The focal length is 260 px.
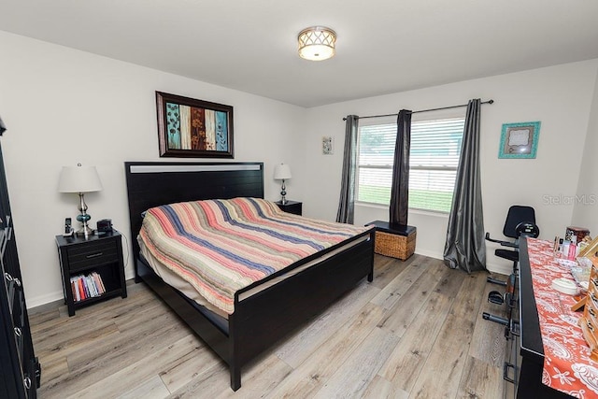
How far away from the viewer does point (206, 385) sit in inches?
63.2

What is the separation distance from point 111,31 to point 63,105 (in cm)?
86

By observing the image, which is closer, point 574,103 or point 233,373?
point 233,373

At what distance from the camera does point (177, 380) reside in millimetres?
1634

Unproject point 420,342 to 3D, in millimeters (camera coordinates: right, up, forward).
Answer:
(924, -1092, 1993)

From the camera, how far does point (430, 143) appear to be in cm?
362

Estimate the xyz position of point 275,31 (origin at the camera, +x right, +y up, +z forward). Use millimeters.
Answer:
(-183, 1294, 2008)

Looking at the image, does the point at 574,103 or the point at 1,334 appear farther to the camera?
the point at 574,103

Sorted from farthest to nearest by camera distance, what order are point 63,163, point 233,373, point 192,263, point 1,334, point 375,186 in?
point 375,186 > point 63,163 > point 192,263 > point 233,373 > point 1,334

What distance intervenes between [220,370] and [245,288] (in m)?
0.66

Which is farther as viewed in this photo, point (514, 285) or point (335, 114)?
point (335, 114)

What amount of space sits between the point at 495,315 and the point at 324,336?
5.12 ft

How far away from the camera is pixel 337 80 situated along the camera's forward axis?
3219mm

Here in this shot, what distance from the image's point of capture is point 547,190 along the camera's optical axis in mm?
2850

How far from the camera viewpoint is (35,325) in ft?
7.00

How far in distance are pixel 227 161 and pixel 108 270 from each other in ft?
6.11

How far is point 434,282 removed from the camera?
9.69 ft

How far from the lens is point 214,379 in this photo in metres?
1.65

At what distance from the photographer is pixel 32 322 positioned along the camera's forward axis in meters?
2.17

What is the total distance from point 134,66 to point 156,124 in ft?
1.95

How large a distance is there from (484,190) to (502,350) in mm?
1977

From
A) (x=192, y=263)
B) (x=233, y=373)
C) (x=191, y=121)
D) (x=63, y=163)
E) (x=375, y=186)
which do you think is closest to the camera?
(x=233, y=373)

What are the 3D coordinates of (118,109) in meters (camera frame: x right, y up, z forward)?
(-1.84, 0.91, 2.66)
